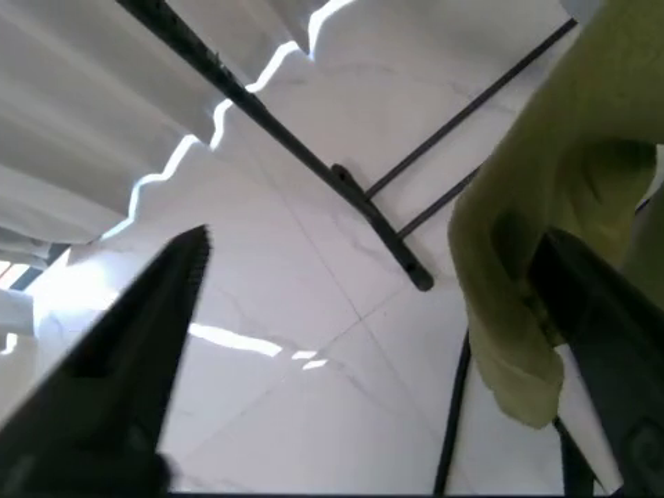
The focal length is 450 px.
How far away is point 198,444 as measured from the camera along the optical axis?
3.701ft

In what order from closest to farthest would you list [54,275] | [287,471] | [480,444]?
[480,444]
[287,471]
[54,275]

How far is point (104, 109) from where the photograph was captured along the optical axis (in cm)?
125.1

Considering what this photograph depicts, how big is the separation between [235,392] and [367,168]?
66.2 cm

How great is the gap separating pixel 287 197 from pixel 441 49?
1.861 feet

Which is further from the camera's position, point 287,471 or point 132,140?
point 132,140

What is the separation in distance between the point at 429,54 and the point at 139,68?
30.96 inches

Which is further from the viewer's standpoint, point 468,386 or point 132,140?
point 132,140

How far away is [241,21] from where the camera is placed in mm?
1278

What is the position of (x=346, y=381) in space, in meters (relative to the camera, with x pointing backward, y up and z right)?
(-1.018, -0.299, 0.033)

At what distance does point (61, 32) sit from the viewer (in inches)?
41.58

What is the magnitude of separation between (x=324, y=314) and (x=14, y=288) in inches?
46.83

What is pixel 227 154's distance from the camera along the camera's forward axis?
1.40m

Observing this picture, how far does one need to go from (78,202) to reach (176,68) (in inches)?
20.15

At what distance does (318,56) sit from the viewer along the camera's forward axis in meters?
1.35

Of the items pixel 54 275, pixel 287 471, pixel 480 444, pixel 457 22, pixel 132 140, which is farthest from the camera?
pixel 54 275

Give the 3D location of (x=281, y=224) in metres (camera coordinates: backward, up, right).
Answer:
(-1.231, 0.066, -0.137)

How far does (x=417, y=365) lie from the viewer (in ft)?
3.16

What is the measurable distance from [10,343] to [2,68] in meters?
0.98

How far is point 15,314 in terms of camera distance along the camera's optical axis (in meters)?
1.50

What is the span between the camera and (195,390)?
3.876 feet

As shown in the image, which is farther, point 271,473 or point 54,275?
point 54,275

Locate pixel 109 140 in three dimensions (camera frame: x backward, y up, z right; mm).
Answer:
(-1327, 322, -657)
